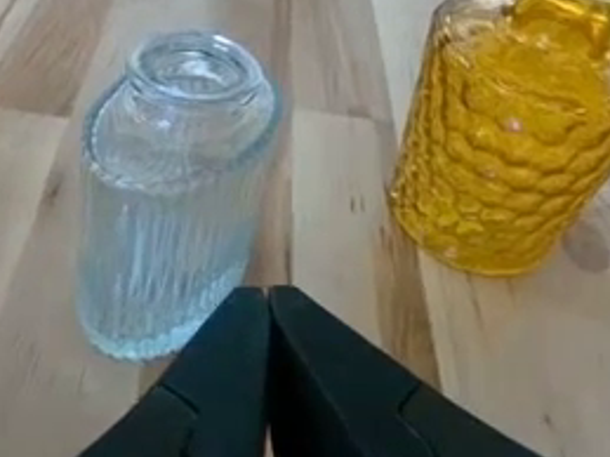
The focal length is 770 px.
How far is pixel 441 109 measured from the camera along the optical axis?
9.62 inches

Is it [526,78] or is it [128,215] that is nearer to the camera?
[128,215]

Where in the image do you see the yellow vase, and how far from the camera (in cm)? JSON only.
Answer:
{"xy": [533, 109], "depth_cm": 22.5}

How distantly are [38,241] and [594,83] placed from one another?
0.570 feet

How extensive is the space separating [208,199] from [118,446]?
130mm

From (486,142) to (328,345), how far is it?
163 millimetres

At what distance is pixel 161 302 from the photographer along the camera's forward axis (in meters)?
0.204

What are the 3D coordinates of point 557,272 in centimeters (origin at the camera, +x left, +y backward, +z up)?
(-8.7, -28.4, -1.5)

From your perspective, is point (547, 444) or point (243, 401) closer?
point (243, 401)

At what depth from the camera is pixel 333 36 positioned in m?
0.376

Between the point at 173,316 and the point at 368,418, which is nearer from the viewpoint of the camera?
the point at 368,418

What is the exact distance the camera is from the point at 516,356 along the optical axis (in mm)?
251

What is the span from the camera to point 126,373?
0.213m

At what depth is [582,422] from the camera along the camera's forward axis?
0.238 m

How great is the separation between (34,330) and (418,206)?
13.4cm

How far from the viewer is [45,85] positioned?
300mm

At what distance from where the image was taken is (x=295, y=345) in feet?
0.279

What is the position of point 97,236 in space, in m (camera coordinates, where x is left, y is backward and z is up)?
(0.053, -0.190, -0.002)
